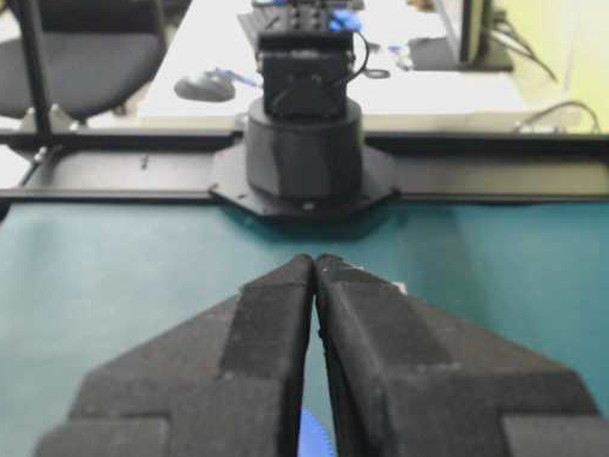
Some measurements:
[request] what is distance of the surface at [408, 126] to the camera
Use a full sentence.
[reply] In this image, the depth of the surface at [408, 126] is roughly 110.7 cm.
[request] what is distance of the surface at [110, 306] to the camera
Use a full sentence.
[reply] In this image, the depth of the surface at [110, 306] is roughly 66.1 cm.
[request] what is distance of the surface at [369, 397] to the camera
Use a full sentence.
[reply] In this image, the depth of the surface at [369, 397] is roughly 7.1 cm.
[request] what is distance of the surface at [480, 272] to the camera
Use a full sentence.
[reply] In this image, the depth of the surface at [480, 272] is roughly 71.4 cm.
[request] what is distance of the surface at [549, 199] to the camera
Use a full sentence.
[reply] In this image, the depth of the surface at [549, 199] is roughly 84.2 cm.
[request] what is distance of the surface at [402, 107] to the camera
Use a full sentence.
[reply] In this image, the depth of the surface at [402, 107] is roughly 112.0 cm.
